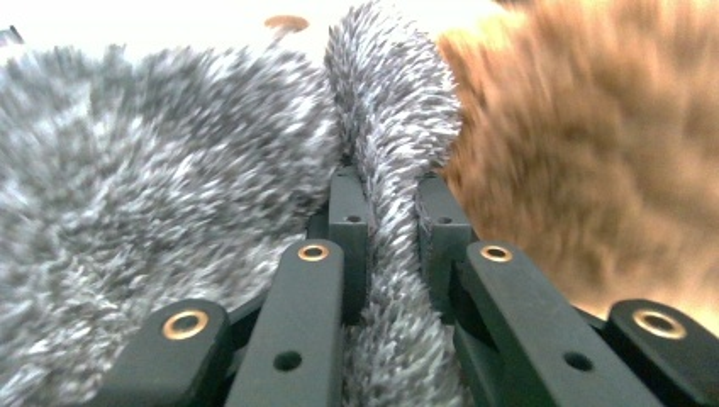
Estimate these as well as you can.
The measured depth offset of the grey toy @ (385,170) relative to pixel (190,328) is 0.037 m.
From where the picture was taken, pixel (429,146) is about 0.105 m away.
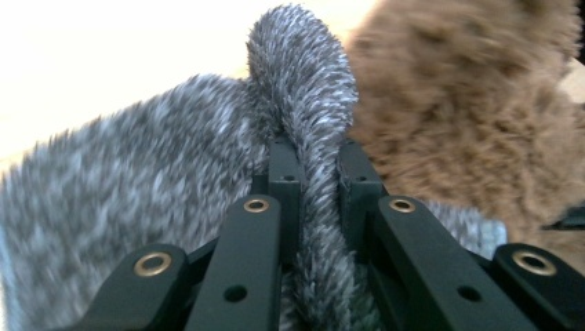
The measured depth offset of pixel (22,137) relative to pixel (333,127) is 0.100 m.
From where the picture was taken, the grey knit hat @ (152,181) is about 0.117 m away.
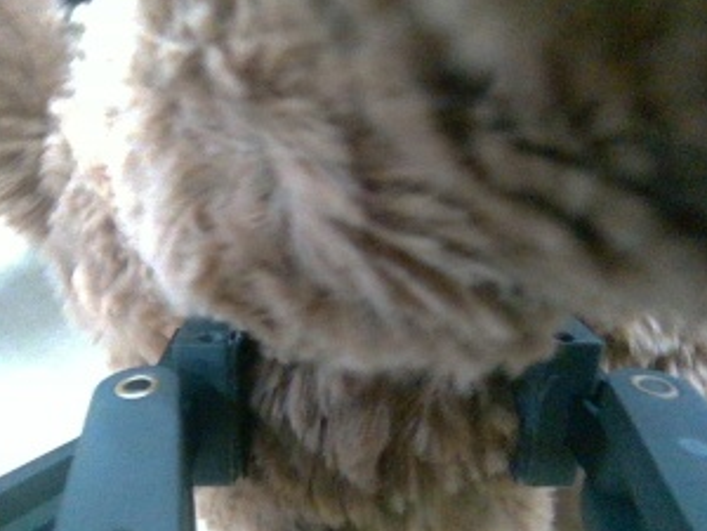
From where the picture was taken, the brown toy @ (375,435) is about 0.076 m away.
